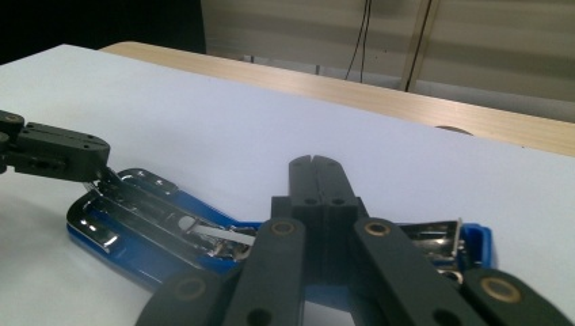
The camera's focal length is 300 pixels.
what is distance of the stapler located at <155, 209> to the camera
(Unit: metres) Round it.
0.16 m

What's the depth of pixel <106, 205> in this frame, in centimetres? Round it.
17 cm

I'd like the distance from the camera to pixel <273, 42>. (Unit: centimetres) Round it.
142 cm

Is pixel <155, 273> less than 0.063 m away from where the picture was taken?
no

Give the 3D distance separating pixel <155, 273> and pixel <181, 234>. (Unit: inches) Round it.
1 in

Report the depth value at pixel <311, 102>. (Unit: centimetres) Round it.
30 cm

